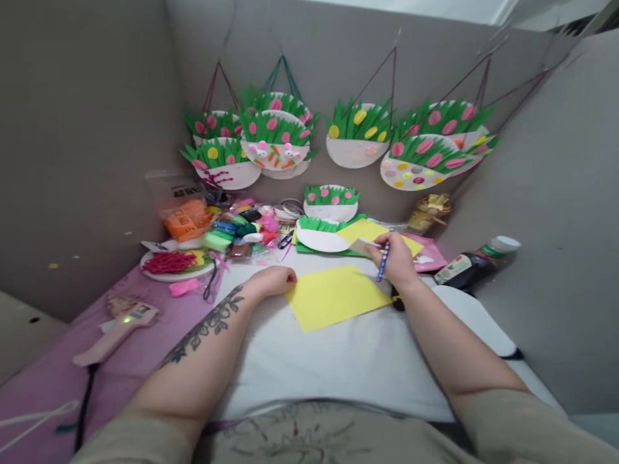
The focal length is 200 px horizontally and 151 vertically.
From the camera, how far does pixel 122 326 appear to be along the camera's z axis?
0.999ft

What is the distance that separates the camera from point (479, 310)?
0.454 meters

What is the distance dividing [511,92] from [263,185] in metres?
0.642

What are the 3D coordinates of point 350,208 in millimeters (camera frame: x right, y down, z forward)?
(129, -101, 653)

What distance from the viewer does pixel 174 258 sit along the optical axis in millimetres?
401

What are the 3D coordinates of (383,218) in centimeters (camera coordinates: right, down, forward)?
(25.2, -6.2, 70.4)

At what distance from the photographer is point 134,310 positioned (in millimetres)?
330

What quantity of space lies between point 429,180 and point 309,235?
1.208 feet

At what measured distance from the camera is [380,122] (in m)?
0.478

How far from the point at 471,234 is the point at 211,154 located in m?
0.737

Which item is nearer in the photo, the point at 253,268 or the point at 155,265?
the point at 155,265

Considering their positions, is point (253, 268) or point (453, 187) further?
point (453, 187)

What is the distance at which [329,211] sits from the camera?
648 millimetres

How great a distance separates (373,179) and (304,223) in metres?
0.289

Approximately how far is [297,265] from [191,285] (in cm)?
25.7

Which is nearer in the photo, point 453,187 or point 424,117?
point 424,117

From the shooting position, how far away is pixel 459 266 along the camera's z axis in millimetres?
477

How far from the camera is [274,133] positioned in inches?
19.47

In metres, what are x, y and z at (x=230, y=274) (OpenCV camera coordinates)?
(-0.180, 0.130, 0.454)

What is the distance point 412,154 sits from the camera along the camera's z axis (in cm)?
51.1

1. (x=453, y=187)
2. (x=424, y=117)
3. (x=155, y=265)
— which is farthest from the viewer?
(x=453, y=187)

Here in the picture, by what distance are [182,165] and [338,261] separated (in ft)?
1.818

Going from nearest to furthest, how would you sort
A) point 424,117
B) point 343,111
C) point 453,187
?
point 343,111
point 424,117
point 453,187
